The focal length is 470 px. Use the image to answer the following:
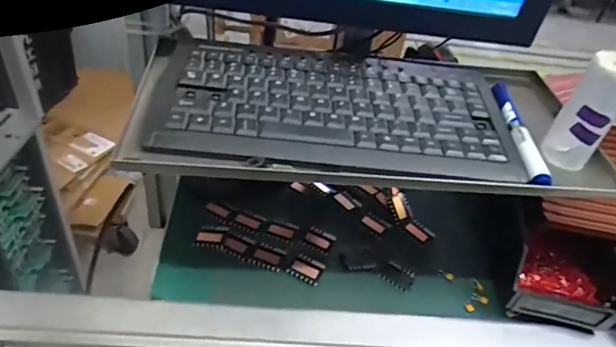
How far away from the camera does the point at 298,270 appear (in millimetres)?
463

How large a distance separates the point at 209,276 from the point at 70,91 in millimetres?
1352

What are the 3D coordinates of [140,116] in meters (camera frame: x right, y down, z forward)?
(-0.133, -0.045, 0.377)

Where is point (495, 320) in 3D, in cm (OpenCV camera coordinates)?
(18.3, 14.4, 46.3)

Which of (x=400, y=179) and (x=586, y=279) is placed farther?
(x=586, y=279)

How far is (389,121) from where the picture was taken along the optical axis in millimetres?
401

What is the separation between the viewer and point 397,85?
43.7 cm

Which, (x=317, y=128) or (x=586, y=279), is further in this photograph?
(x=586, y=279)

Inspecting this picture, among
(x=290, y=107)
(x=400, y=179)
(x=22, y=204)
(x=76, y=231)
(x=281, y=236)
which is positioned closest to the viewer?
(x=400, y=179)

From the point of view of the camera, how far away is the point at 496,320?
464 millimetres

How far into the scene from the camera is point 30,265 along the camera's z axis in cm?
74.9

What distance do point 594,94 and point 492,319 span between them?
0.229 m

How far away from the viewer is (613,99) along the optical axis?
14.40 inches

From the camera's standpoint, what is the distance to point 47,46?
139.7 cm

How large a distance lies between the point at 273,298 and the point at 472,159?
0.721ft

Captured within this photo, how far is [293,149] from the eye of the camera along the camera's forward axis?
0.364 meters

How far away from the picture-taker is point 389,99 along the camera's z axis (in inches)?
16.50

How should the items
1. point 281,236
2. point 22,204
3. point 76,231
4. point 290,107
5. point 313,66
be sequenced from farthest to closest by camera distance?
point 76,231 > point 22,204 > point 281,236 > point 313,66 > point 290,107

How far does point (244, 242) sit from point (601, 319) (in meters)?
0.347

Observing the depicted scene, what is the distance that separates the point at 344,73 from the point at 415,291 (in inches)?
8.86

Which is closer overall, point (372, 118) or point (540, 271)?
point (372, 118)

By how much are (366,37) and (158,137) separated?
24.5 centimetres

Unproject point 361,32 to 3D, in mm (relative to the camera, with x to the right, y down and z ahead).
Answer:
(55, -145, 486)
